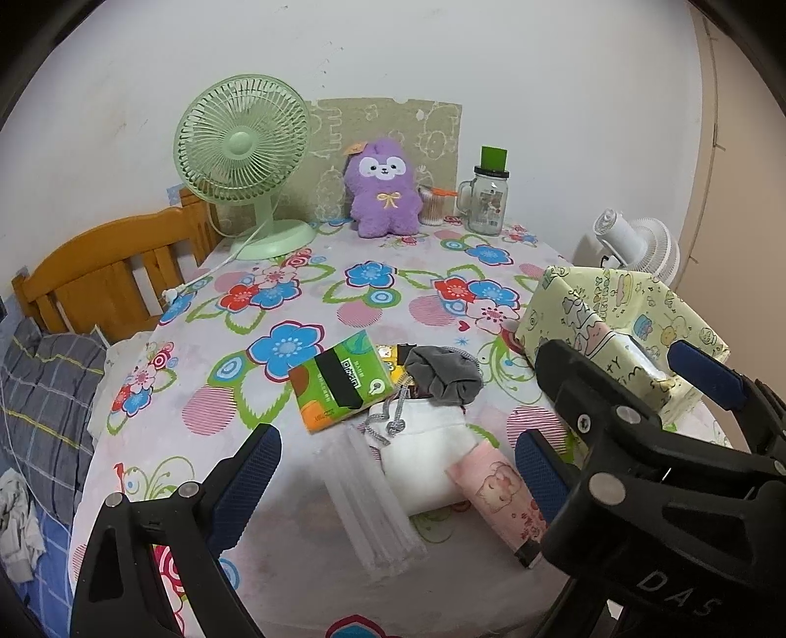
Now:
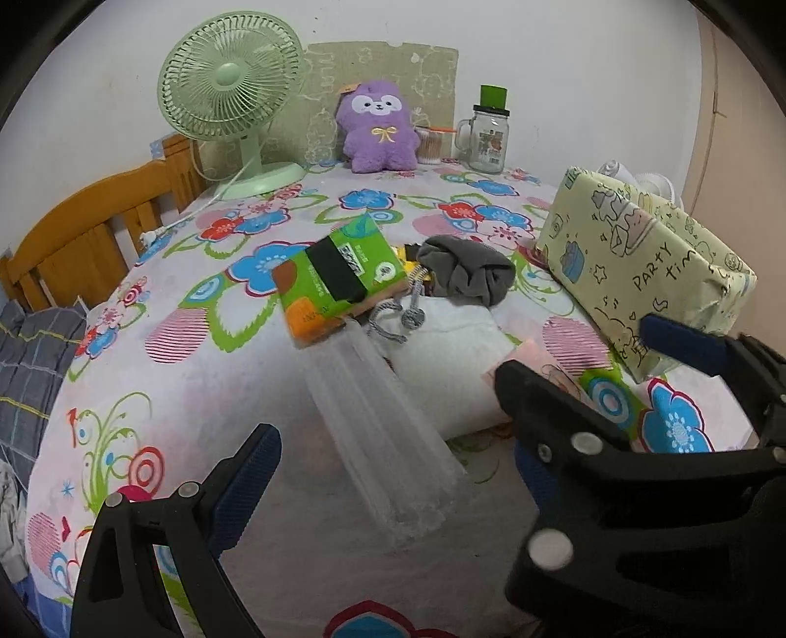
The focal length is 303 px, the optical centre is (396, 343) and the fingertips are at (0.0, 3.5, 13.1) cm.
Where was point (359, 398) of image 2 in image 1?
[354, 481]
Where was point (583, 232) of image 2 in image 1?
[553, 332]
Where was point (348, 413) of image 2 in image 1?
[347, 493]
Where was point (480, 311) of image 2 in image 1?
[453, 411]
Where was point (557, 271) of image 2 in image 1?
[532, 359]
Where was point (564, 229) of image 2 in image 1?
[539, 325]
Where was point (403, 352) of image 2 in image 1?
[388, 450]
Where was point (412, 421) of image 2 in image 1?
[390, 503]
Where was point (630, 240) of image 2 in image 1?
[589, 349]
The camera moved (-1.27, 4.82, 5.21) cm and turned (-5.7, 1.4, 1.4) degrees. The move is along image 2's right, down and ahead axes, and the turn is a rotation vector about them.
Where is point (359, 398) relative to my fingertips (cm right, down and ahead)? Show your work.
In image 1: (354, 481)
Lens distortion: too large to triangulate
Estimated depth ≈ 13.6 cm
Right of the camera = (x - centre x) × depth / focal length = (359 - 396) × 13.6 / 303 = -1.7 cm
Down from the camera = (y - centre y) × depth / focal length = (398 - 343) × 13.6 / 303 = 2.5 cm
From the fingertips = (right, down, depth) - fingertips = (-1.7, 2.5, 13.6) - (0.0, 3.5, 13.1) = (-1.7, -1.0, 0.5) cm
Would closing now pinch that exact spot? maybe
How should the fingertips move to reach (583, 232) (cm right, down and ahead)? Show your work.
In image 1: (553, 332)
Lens distortion: too large to triangulate
Estimated depth ≈ 18.9 cm
Right of the camera ≈ 14.4 cm
Down from the camera ≈ -8.5 cm
From the fingertips = (right, down, depth) - fingertips = (14.4, -8.5, 18.9) - (0.0, 3.5, 13.1) = (14.4, -12.0, 5.8) cm
Would closing now pinch that exact spot? no
